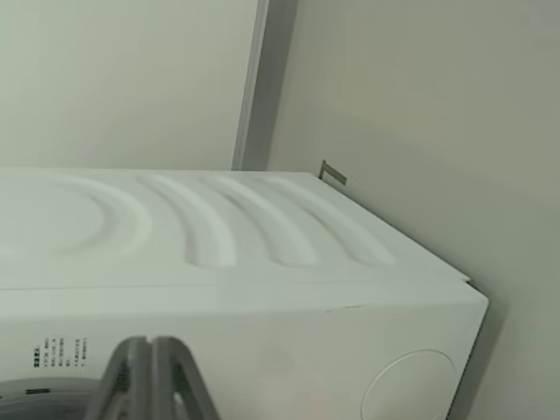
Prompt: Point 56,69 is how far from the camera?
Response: 973mm

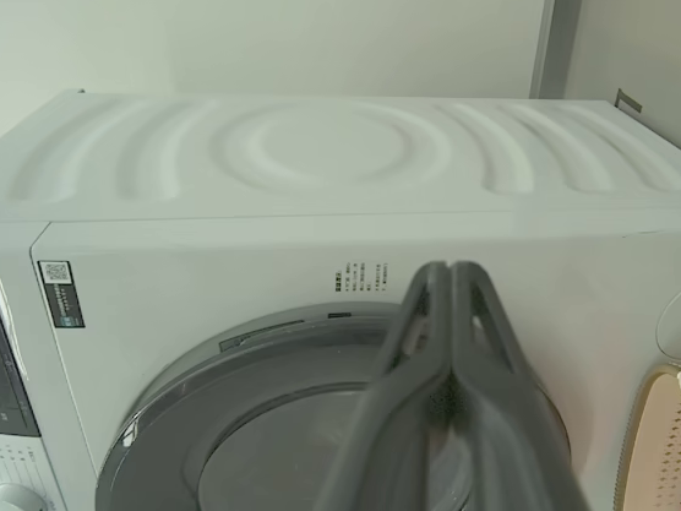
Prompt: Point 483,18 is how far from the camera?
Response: 992mm

